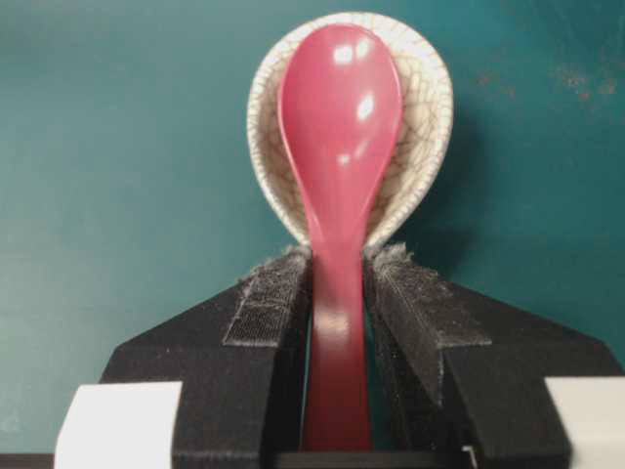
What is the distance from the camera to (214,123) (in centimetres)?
23.0

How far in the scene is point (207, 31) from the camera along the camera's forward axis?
0.830 ft

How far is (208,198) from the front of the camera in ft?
0.704

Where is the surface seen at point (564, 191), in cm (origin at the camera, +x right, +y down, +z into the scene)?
(8.4, -1.7, 20.8)

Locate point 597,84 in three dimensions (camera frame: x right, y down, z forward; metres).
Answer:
(0.104, -0.057, 0.229)

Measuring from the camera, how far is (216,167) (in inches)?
8.69

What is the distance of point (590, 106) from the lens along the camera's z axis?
8.83 inches

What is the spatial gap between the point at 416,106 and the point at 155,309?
0.103m

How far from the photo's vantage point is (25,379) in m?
0.187

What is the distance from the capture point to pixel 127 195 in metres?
0.217

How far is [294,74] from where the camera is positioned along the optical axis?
19.7cm

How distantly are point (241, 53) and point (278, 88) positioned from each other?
53 mm

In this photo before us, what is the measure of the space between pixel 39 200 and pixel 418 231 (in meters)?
0.129

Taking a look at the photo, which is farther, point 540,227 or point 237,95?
point 237,95

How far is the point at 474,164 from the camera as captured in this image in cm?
21.5

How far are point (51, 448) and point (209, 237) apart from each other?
7.7cm

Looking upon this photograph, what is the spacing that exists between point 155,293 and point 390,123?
0.292ft

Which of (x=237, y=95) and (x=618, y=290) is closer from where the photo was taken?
(x=618, y=290)

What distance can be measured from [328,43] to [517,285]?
0.311ft

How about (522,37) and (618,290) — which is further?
(522,37)

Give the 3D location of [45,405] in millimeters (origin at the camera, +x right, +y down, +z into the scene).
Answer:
(-76, 47, 183)
